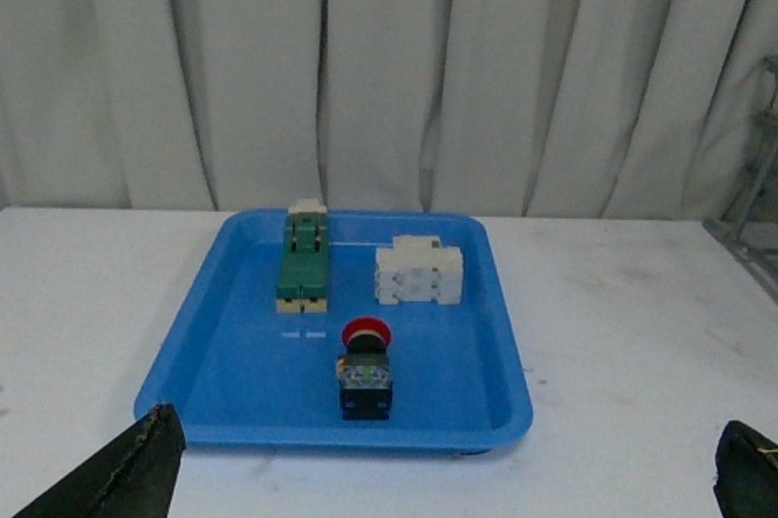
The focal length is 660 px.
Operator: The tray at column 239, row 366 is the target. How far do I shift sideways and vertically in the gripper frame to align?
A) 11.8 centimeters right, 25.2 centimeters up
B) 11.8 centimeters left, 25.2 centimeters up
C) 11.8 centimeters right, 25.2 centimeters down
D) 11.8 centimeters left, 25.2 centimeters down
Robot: D
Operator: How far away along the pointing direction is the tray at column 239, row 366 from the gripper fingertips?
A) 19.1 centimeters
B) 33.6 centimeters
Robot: B
